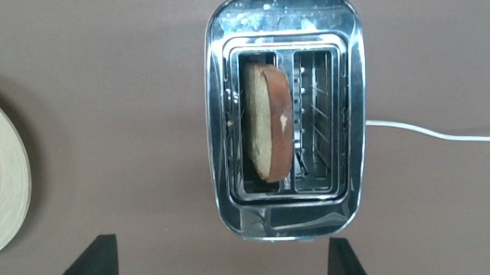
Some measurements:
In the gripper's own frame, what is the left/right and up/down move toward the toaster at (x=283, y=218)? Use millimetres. 46 mm right; 66 mm down
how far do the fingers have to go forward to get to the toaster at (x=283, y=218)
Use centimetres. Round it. 19 cm
